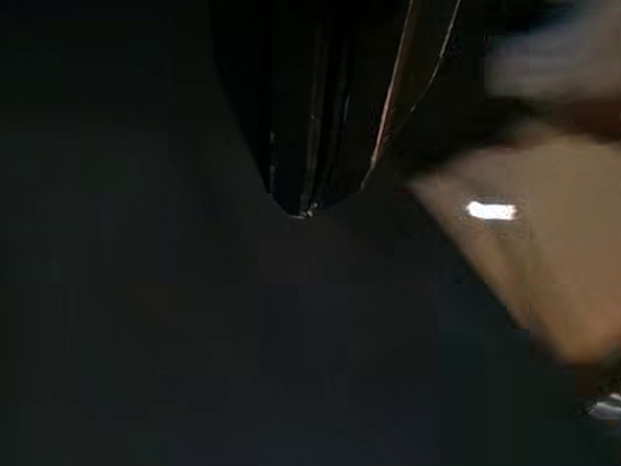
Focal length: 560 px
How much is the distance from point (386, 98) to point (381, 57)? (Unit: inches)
0.3 inches.
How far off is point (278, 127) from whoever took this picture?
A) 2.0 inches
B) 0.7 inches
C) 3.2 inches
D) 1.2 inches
C) 3.2 inches
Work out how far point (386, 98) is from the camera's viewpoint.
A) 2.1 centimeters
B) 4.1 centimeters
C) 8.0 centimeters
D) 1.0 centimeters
C) 8.0 centimeters
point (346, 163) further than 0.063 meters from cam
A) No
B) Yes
B) Yes
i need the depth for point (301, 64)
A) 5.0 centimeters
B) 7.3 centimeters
B) 7.3 centimeters
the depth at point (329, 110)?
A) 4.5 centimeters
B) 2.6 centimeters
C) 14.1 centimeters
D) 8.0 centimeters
D) 8.0 centimeters
